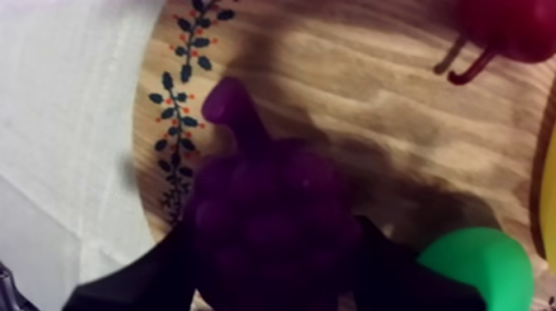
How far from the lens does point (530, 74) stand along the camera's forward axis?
0.395ft

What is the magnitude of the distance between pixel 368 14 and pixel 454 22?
0.131ft

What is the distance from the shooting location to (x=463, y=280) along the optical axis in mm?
101

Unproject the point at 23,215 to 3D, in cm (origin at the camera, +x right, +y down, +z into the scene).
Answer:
(-21.6, 4.8, 19.5)

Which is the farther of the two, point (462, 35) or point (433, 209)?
point (433, 209)

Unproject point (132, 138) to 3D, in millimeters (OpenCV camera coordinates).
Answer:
(-76, -9, 146)

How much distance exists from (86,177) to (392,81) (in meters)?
0.181

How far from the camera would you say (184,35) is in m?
0.131

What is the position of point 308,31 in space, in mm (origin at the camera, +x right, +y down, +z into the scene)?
(9, -53, 129)

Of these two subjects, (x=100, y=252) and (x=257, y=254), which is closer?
(x=257, y=254)

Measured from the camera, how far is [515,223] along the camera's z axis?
0.141 meters

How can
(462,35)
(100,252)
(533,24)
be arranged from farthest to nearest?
1. (100,252)
2. (462,35)
3. (533,24)

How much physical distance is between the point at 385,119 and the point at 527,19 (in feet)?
0.249

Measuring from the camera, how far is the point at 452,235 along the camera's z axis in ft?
0.403

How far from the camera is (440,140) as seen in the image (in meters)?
0.137

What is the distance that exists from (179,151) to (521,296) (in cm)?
16.3

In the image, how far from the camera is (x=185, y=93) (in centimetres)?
13.8

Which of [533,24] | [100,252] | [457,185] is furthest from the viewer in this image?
[100,252]

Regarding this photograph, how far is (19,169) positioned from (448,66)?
28.5 centimetres

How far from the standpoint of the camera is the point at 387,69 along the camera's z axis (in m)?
0.131

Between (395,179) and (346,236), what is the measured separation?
0.180 feet

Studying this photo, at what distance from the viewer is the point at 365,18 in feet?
0.410

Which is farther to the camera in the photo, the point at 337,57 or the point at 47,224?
the point at 47,224
